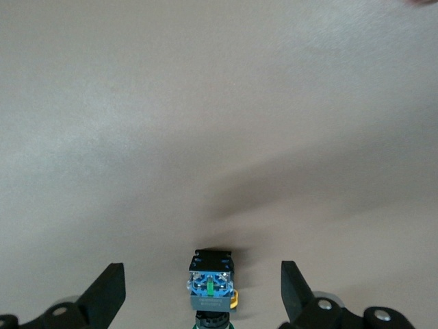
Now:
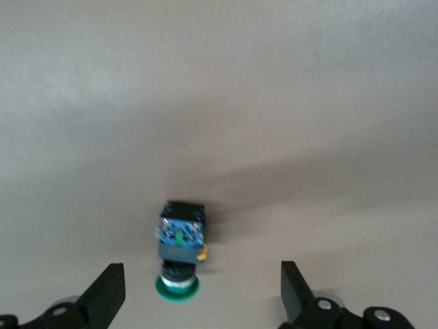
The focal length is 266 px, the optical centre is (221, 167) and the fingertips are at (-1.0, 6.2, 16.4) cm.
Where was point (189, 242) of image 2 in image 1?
[220, 291]
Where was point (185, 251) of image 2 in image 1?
[217, 301]
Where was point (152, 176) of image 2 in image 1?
[177, 228]
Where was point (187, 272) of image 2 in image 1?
[222, 322]
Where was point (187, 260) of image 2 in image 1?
[220, 310]
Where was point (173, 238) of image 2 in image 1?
[204, 289]
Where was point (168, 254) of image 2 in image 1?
[200, 305]
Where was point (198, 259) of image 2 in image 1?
[231, 307]
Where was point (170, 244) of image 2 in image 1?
[202, 295]
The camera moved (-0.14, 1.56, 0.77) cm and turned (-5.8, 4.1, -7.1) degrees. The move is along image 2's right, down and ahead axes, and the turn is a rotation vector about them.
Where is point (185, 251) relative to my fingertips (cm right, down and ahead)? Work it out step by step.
Same point in image 1: (217, 301)
Lens distortion: small
With the camera's turn undone = (217, 301) rotated by (5.8, -4.1, 7.1) degrees = (184, 267)
Parallax in y = 267 − 251 = 16 px
Pixels from centre = 267 − 167 = 100 px
Depth = (focal length × move down − pixels from centre × move ahead) ÷ parallax = (266 × 1.56 − 100 × 0.77) ÷ 16 = (414.96 − 77) ÷ 16 = 337.96 ÷ 16 = 21.1 cm
Right of the camera = (x − centre x) × depth ÷ focal length = (185 − 221) × 21.1 ÷ 266 = -2.9 cm
Down from the camera = (y − centre y) × depth ÷ focal length = (251 − 167) × 21.1 ÷ 266 = 6.7 cm
Offset = (right, down, depth) − fingertips = (-2.9, 6.7, 21.1) − (-1.0, 6.2, 16.4) = (-1.9, 0.5, 4.7) cm
Between the fingers? no
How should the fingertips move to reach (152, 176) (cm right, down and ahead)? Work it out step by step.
Same point in image 1: (177, 228)
Lens distortion: small
With the camera's turn undone = (177, 228) rotated by (5.8, -4.1, 7.1) degrees = (153, 194)
Parallax in y = 194 − 176 = 18 px
Pixels from centre = 194 − 167 = 27 px
Depth = (focal length × move down − pixels from centre × move ahead) ÷ parallax = (266 × 1.56 − 27 × 0.77) ÷ 18 = (414.96 − 20.79) ÷ 18 = 394.17 ÷ 18 = 21.9 cm
Right of the camera = (x − centre x) × depth ÷ focal length = (152 − 221) × 21.9 ÷ 266 = -5.7 cm
Down from the camera = (y − centre y) × depth ÷ focal length = (176 − 167) × 21.9 ÷ 266 = 0.7 cm
Offset = (right, down, depth) − fingertips = (-5.7, 0.7, 21.9) − (-1.0, 6.2, 16.4) = (-4.7, -5.5, 5.5) cm
Between the fingers? no
